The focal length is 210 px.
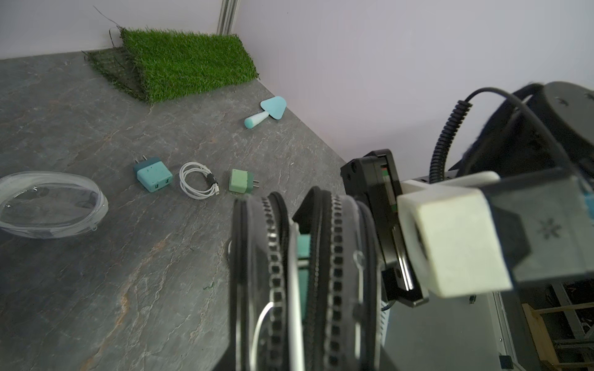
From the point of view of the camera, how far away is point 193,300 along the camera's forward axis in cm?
31.2

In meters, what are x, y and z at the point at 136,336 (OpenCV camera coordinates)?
(-0.208, 0.183, 0.265)

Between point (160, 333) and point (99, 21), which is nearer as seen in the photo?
point (160, 333)

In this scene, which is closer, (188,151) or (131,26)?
(188,151)

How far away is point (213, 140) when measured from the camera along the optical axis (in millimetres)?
484

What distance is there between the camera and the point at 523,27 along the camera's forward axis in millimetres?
436

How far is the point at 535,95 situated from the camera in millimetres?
101

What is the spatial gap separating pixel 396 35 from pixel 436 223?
64.1 cm

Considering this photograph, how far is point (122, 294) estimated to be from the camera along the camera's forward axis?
27.9 centimetres

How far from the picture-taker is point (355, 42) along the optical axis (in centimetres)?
57.8

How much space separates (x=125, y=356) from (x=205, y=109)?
45.6 cm

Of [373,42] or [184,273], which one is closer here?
[184,273]

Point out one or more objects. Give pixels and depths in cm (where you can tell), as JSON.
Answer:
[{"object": "teal adapter", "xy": [153, 176], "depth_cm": 35.2}, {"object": "white cable", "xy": [199, 180]}, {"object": "green adapter", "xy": [241, 181], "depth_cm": 43.3}, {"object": "clear case", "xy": [51, 206]}]

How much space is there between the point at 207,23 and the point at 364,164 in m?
0.782

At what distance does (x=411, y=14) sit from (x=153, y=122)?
0.634m

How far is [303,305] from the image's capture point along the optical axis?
0.061 m

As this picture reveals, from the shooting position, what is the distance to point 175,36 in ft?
1.753

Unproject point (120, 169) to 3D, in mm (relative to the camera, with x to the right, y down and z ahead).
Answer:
(-306, -22, 357)
